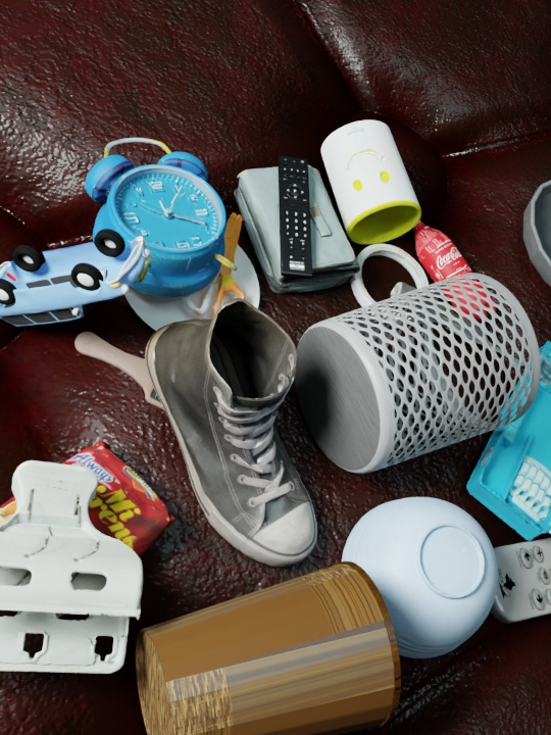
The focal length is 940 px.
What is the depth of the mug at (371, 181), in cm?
100.2
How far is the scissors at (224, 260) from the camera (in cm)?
88.9
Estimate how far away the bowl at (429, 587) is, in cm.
84.7
